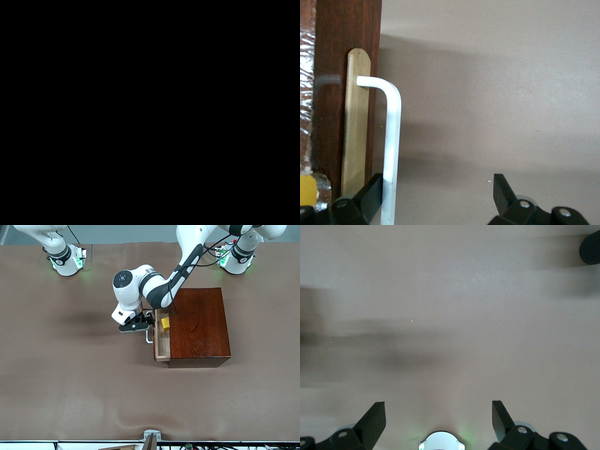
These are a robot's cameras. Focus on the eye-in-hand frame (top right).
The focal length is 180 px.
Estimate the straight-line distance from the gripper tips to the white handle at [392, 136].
approx. 6.4 centimetres
